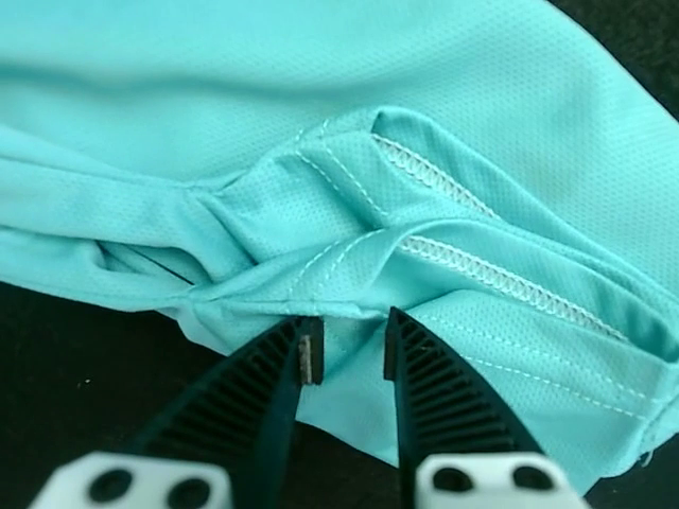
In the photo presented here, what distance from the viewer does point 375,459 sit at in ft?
0.589

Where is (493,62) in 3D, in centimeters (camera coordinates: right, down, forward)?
(3.9, -4.6, 12.0)

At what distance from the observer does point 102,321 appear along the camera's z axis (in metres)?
0.161

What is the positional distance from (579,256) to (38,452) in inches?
7.87

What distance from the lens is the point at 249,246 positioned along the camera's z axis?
134 mm

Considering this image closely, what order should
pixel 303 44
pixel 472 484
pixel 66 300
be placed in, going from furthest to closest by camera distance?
pixel 66 300
pixel 303 44
pixel 472 484

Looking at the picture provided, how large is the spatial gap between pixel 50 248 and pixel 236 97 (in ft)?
0.223

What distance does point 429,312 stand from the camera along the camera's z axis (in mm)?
137

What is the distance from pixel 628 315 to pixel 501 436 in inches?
3.04

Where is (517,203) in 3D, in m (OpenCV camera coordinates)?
(0.050, -0.012, 0.131)

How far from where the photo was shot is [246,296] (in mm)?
134

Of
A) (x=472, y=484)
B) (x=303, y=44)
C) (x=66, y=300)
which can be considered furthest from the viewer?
(x=66, y=300)

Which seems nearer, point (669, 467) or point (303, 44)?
point (303, 44)

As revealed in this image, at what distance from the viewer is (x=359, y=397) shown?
0.492 feet

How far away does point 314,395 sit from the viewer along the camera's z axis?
0.493 ft

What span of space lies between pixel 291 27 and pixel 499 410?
98 millimetres

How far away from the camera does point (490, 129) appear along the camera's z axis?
0.127 m

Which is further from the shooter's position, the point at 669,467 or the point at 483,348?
the point at 669,467

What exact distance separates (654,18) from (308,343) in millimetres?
123

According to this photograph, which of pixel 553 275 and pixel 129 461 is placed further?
pixel 553 275

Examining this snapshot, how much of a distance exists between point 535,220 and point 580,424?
6.6 cm

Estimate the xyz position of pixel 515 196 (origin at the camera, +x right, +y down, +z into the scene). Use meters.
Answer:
(0.049, -0.014, 0.130)

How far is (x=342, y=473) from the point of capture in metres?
0.183
